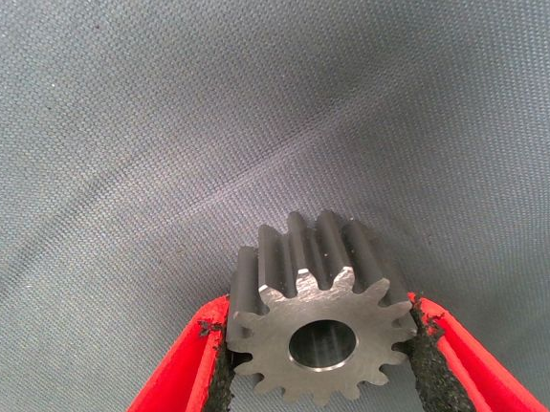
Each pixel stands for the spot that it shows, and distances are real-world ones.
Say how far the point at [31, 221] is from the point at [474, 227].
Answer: ~4.4 inches
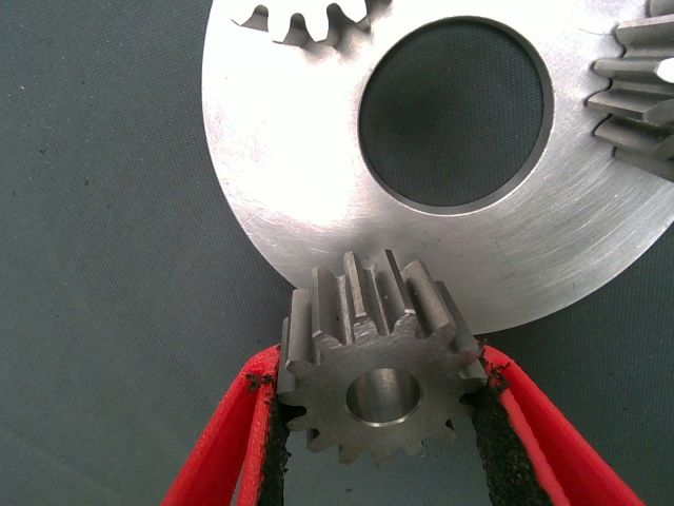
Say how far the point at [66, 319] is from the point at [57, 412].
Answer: ~2.2 inches
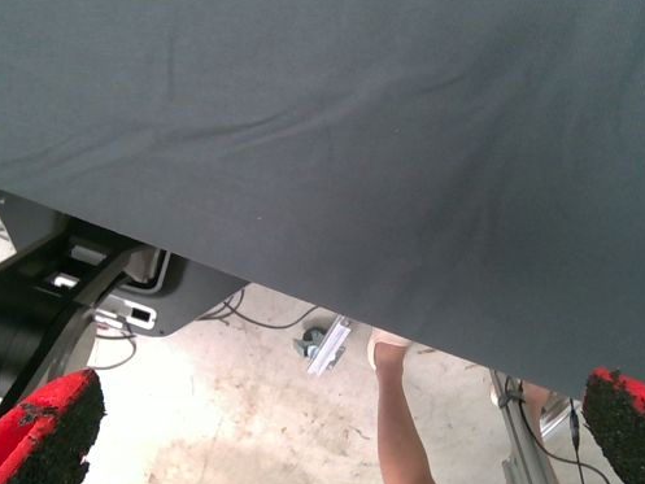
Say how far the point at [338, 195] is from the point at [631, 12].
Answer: ~5.4 inches
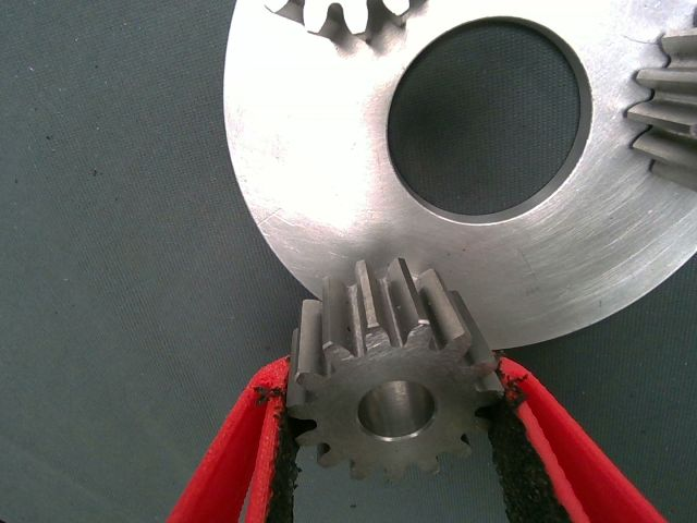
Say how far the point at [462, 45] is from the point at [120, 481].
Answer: ~8.7 inches
